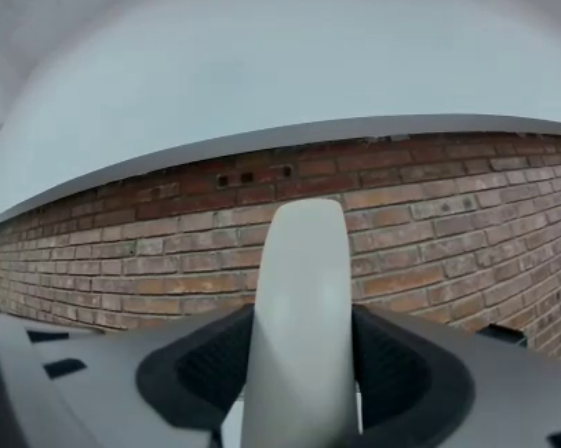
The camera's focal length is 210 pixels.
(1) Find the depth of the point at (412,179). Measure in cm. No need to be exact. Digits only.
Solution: 53
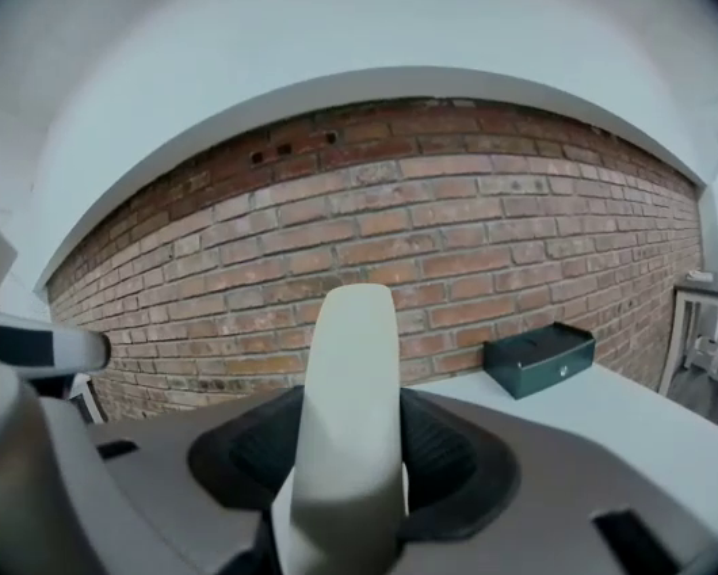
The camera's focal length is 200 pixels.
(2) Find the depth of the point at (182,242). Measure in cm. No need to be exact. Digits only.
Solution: 48
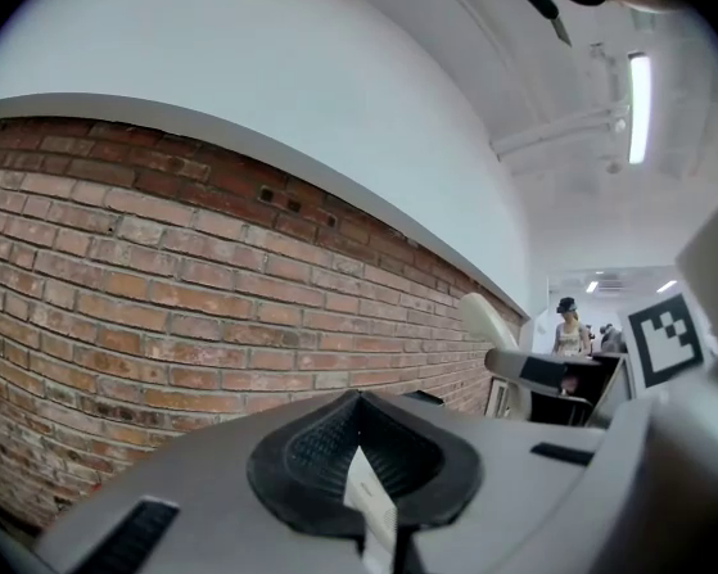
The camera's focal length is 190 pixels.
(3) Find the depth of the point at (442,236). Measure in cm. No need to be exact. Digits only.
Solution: 68
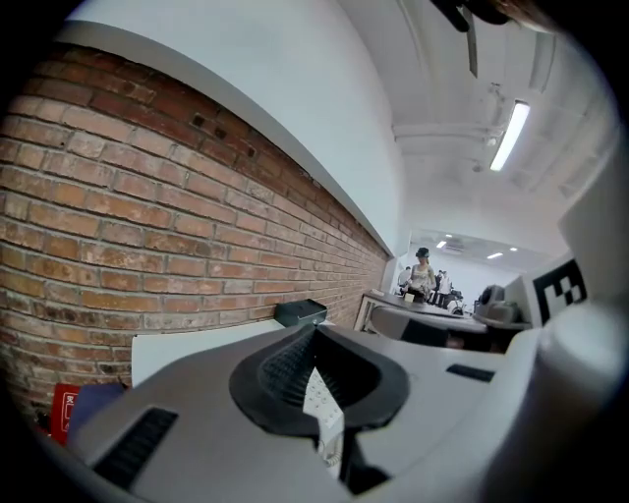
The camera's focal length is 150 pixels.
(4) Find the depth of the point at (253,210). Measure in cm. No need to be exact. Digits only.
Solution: 49
